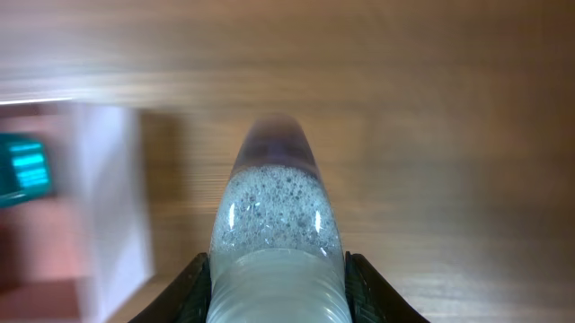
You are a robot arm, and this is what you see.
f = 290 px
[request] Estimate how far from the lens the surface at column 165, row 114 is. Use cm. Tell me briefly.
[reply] The distance from the camera to the surface at column 165, row 114 is 31.0 centimetres.
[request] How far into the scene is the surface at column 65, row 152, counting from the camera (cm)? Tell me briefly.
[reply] The range from the camera to the surface at column 65, row 152 is 31.7 centimetres.
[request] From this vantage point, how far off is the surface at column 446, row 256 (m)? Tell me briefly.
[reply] From the viewpoint of this photo, the surface at column 446, row 256 is 0.316 metres away.
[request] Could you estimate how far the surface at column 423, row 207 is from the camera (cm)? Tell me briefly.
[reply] The camera is separated from the surface at column 423, row 207 by 31.1 centimetres.
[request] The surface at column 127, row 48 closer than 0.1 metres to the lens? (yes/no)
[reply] No.
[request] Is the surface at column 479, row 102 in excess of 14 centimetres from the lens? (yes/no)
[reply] Yes.
